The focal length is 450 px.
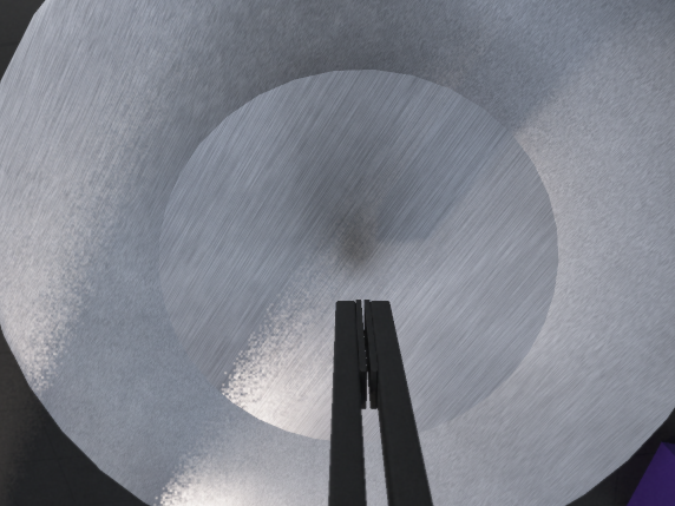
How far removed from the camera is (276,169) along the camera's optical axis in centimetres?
16.2

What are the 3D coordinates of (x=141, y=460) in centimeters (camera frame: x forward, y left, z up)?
(19.1, 8.3, -8.8)

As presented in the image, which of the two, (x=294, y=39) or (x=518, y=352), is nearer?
(x=294, y=39)

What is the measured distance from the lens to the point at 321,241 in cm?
17.0

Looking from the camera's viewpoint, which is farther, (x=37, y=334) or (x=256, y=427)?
(x=256, y=427)

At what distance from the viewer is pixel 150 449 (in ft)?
0.627

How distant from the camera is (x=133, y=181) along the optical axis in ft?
0.524

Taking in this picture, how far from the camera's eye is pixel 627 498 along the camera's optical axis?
216 millimetres

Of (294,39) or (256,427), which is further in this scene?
(256,427)

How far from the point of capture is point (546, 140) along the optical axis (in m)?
0.156

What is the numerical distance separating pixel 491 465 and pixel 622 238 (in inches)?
4.29

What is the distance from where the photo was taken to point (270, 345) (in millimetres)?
185

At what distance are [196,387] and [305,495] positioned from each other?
0.229ft

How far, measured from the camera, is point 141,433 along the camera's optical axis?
0.189m

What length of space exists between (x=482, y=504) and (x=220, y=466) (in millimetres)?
117

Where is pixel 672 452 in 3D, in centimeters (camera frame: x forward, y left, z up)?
(19.9, -14.8, -8.8)

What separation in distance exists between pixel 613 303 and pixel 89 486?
24.6cm

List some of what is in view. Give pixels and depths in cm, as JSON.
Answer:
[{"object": "plate", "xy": [352, 177], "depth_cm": 16.3}]
